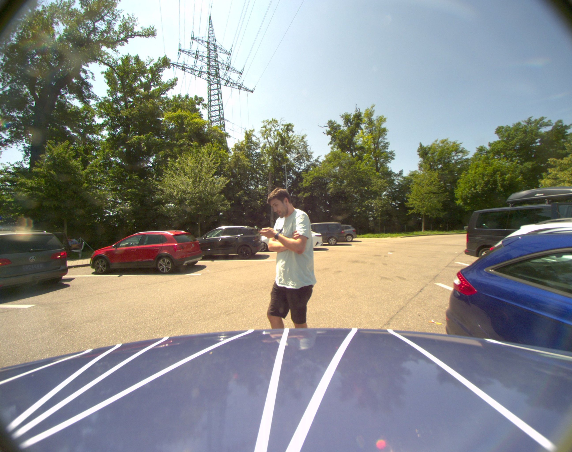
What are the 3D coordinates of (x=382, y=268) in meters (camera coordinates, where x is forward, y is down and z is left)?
(7.36, 1.47, -3.49)

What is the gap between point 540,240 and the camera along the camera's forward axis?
130 inches

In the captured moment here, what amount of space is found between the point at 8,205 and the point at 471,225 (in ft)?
97.0

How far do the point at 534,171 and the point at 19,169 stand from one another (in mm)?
85025

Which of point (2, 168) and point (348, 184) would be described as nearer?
point (2, 168)

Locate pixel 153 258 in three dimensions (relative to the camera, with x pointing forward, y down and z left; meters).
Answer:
(6.85, 1.03, 4.55)

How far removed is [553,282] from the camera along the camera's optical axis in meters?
1.26

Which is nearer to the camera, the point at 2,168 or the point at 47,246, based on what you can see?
the point at 47,246

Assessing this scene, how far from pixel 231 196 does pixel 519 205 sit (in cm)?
2118

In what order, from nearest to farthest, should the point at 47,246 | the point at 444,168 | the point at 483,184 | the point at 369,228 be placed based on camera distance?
the point at 47,246 < the point at 483,184 < the point at 369,228 < the point at 444,168

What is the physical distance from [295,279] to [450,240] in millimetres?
20574

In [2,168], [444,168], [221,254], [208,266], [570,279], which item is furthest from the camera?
[444,168]

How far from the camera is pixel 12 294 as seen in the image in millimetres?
5559

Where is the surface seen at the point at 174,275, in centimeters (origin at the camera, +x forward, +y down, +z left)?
(720, 169, 405)

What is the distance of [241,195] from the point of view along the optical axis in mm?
23854

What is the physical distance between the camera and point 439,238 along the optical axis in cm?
1913

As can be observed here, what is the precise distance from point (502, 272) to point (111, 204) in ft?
84.1

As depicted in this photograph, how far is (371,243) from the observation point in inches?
656

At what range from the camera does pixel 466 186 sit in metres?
25.6

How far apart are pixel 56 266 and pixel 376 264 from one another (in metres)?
10.4

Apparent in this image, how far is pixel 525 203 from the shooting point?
587 centimetres

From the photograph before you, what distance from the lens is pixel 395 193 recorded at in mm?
35684

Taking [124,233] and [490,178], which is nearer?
[124,233]
